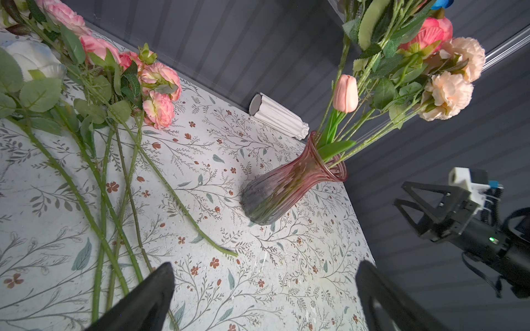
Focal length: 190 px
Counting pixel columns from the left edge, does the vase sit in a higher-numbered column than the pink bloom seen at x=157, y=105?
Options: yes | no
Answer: yes
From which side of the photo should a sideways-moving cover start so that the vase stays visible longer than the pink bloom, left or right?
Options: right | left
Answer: left
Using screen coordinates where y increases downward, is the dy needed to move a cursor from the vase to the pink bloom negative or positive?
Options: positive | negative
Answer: negative
